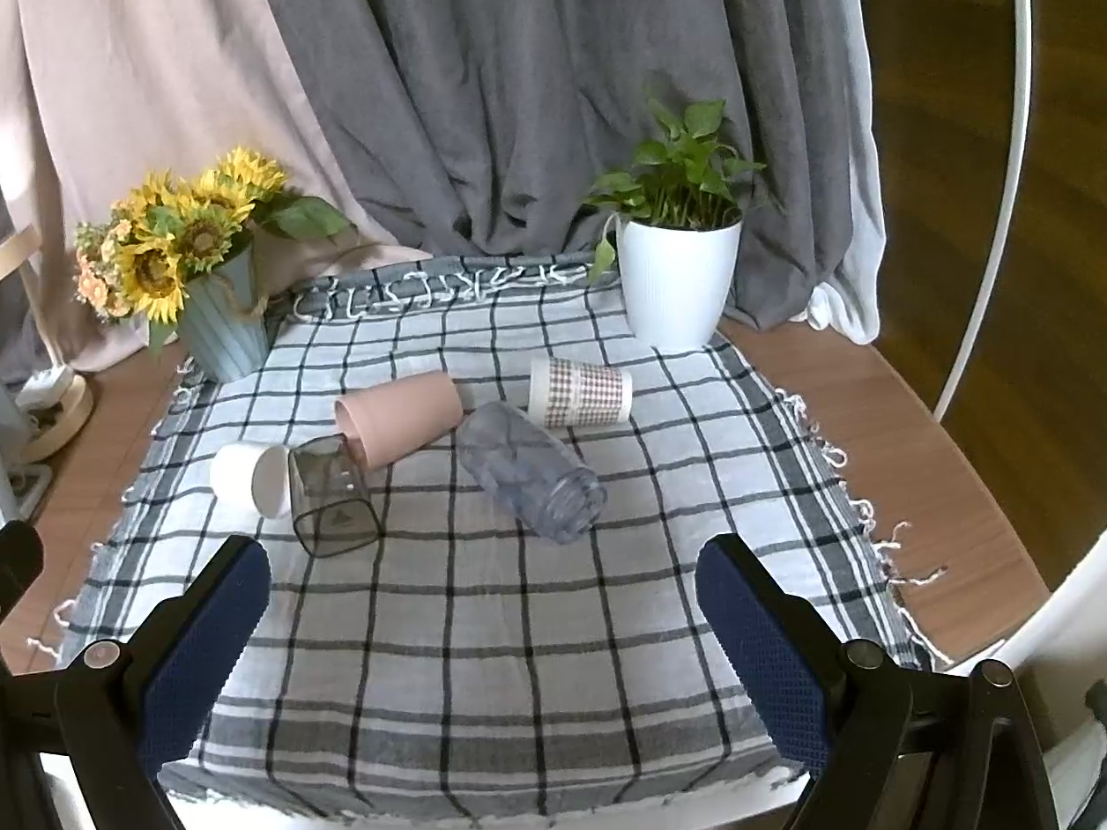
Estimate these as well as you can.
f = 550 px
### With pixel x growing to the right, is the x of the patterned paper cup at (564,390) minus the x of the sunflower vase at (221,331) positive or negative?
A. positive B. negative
A

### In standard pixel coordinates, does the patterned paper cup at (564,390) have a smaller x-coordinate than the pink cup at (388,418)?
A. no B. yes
A

